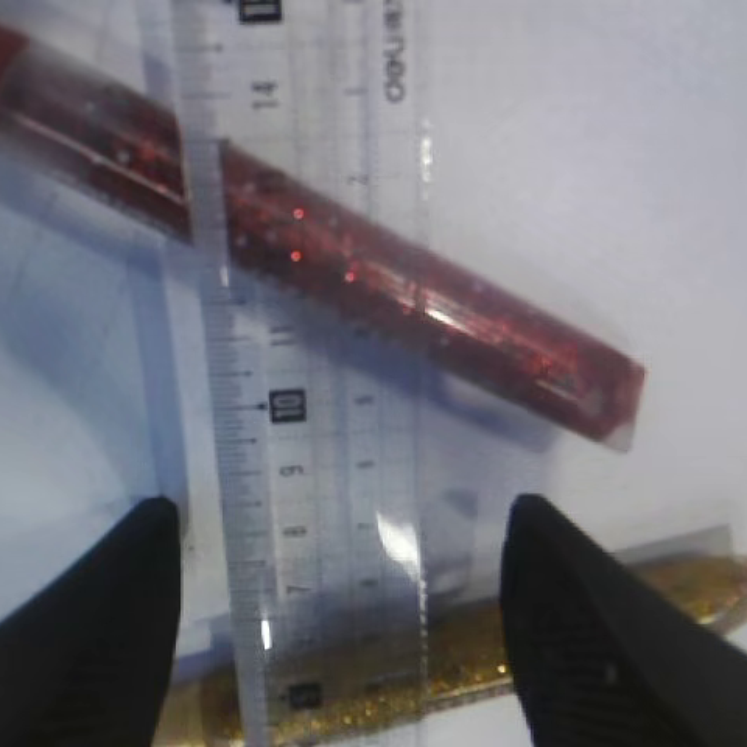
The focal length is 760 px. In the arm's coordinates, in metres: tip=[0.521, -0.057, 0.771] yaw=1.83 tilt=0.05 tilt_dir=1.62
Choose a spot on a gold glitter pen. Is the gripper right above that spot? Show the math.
Gold glitter pen: pixel (453, 662)
Going straight down, the gripper lands at: (344, 549)
Gap right in the picture ≈ 0.018 m
Gap up in the picture ≈ -0.019 m
Picture right, in the arm's axes = (cos(yaw), sin(yaw)) = (cos(1.83), sin(1.83)) = (-0.256, 0.967)
Picture up, in the arm's axes = (-sin(yaw), cos(yaw)) = (-0.967, -0.256)
Move = gap right × picture right + gap up × picture up = 0.018 × (-0.256, 0.967) + (-0.019) × (-0.967, -0.256) = (0.014, 0.022) m
New position = tip + move = (0.521, -0.057) + (0.014, 0.022) = (0.535, -0.035) m
Length of the move = √(0.014² + 0.022²) = 0.026 m
Lined up (within 0.02 m)? 0.026 ≥ 0.02, so no
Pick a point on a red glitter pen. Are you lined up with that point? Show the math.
Red glitter pen: pixel (344, 273)
Going straight down, the gripper lands at: (344, 549)
Gap right in the picture ≈ 0.000 m
Gap up in the picture ≈ 0.046 m
Picture right, in the arm's axes = (cos(yaw), sin(yaw)) = (cos(1.83), sin(1.83)) = (-0.256, 0.967)
Picture up, in the arm's axes = (-sin(yaw), cos(yaw)) = (-0.967, -0.256)
Move = gap right × picture right + gap up × picture up = 0.000 × (-0.256, 0.967) + 0.046 × (-0.967, -0.256) = (-0.044, -0.012) m
New position = tip + move = (0.521, -0.057) + (-0.044, -0.012) = (0.477, -0.069) m
Length of the move = √((-0.044)² + (-0.012)²) = 0.046 m
Lined up (within 0.02 m)? 0.046 ≥ 0.02, so no
